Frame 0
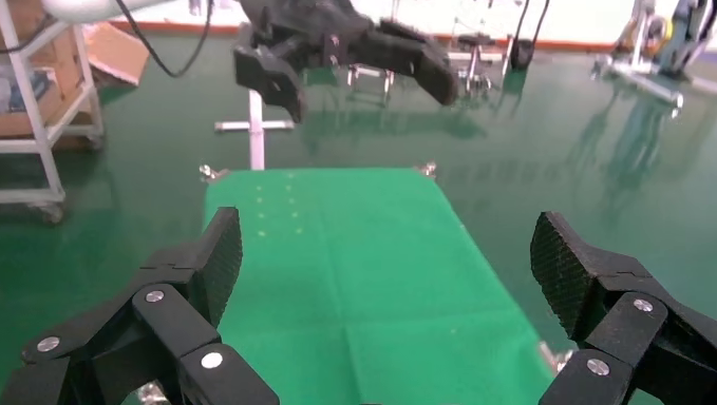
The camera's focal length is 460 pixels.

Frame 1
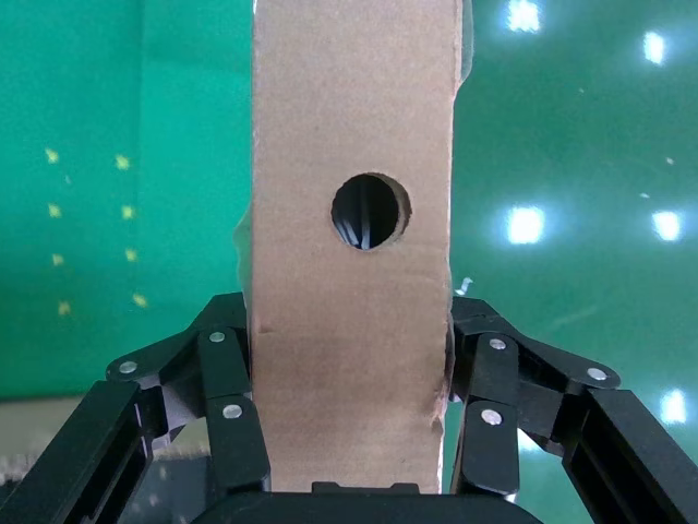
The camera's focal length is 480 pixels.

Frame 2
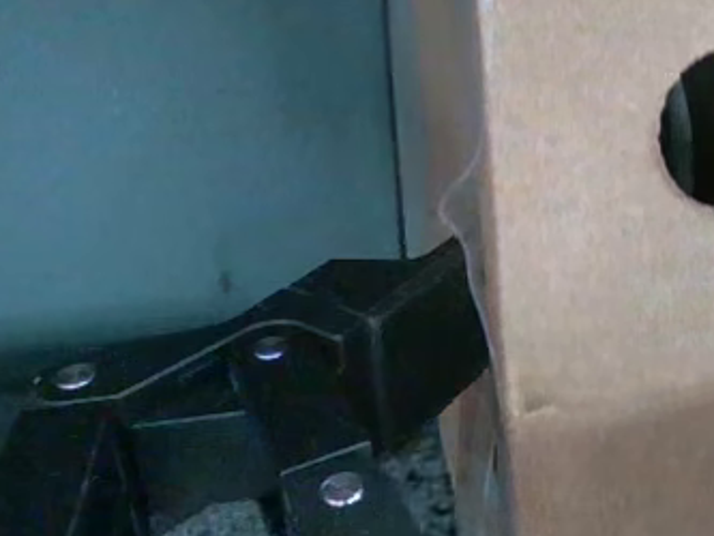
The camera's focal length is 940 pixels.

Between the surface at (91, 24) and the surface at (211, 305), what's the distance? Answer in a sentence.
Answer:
Between the surface at (91, 24) and the surface at (211, 305), the distance is 0.094 metres.
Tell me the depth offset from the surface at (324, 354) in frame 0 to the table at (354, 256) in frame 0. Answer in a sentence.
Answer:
Along the optical axis, the table at (354, 256) in frame 0 lies beyond the surface at (324, 354) in frame 0 by 0.221 metres.
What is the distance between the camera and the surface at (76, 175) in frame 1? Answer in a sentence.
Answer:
Along the camera's viewing axis, the surface at (76, 175) in frame 1 is 0.467 metres out.
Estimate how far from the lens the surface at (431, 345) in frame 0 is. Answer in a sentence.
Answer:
From the lens, the surface at (431, 345) in frame 0 is about 0.843 metres away.
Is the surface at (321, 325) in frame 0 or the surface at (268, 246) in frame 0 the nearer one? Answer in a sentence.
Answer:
Out of the surface at (321, 325) in frame 0 and the surface at (268, 246) in frame 0, closest to the camera is the surface at (321, 325) in frame 0.
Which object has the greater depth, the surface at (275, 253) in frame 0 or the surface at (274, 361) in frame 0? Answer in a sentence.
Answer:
Between the surface at (275, 253) in frame 0 and the surface at (274, 361) in frame 0, the object deeper in the scene is the surface at (275, 253) in frame 0.
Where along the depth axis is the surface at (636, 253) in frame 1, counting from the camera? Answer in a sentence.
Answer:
The range from the camera to the surface at (636, 253) in frame 1 is 0.687 metres.
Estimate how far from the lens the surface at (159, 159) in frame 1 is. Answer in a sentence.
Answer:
The surface at (159, 159) in frame 1 lies at roughly 0.496 metres from the camera.
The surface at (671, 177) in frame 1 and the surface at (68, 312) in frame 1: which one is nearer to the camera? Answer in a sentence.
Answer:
Out of the surface at (671, 177) in frame 1 and the surface at (68, 312) in frame 1, closest to the camera is the surface at (68, 312) in frame 1.
